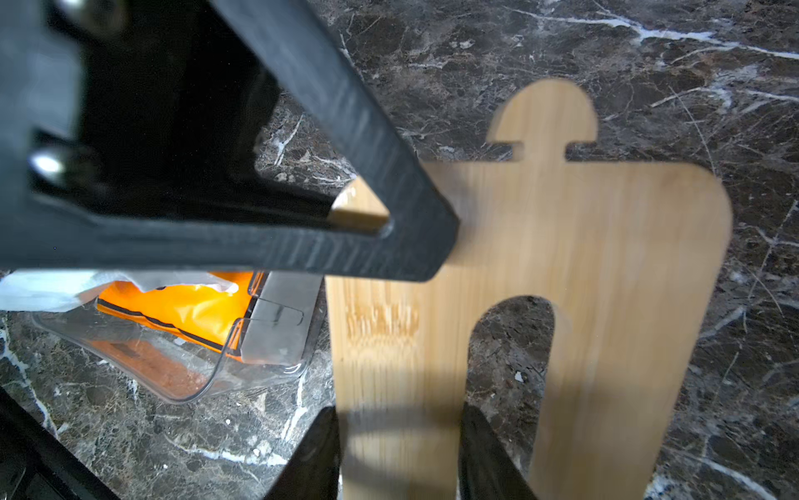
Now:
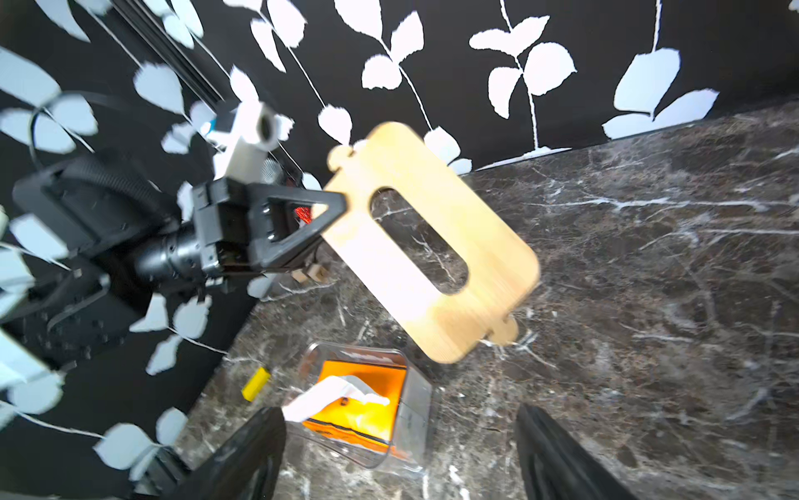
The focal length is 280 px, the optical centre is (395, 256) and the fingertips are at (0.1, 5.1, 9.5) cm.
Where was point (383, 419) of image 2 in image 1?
[226, 314]
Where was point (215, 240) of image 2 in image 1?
out of view
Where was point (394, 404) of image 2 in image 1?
[246, 295]
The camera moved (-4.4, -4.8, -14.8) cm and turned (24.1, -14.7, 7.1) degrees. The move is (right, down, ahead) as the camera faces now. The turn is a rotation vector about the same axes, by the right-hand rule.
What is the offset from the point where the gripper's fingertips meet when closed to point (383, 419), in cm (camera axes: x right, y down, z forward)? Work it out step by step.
In image 1: (226, 314)
Lens distortion: small
Without the rotation = (226, 314) rotated by (-24.1, 14.7, -7.1) degrees = (306, 461)
Parallax in x = 306 − 383 = -77 px
Pixels from centre = 306 − 395 = -89 px
Depth = (focal length × move right − pixels from centre × move ahead) ÷ parallax = (280 × (-4.4) − (-89) × (-14.8)) ÷ (-77) = (-1232 − 1317.2) ÷ (-77) = -2549.2 ÷ (-77) = 33.1 cm
Right of the camera ≈ -1.5 cm
Down from the camera ≈ 17.8 cm
Offset = (right, down, depth) − fingertips = (-1.5, 17.8, 33.1) − (0.1, 5.1, 9.5) = (-1.6, 12.7, 23.6) cm
Would the fingertips close on that exact spot? no
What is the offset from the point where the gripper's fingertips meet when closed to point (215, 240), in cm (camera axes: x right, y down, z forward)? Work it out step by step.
In image 1: out of view, so can't triangulate
Depth ≈ 20.4 cm
Right of the camera = (x − centre x) × depth ÷ focal length = (215 − 395) × 20.4 ÷ 280 = -13.1 cm
Down from the camera = (y − centre y) × depth ÷ focal length = (240 − 256) × 20.4 ÷ 280 = -1.2 cm
Offset = (right, down, depth) − fingertips = (-13.1, -1.2, 20.4) − (0.1, 5.1, 9.5) = (-13.2, -6.3, 10.9) cm
Would the fingertips close on that exact spot? no
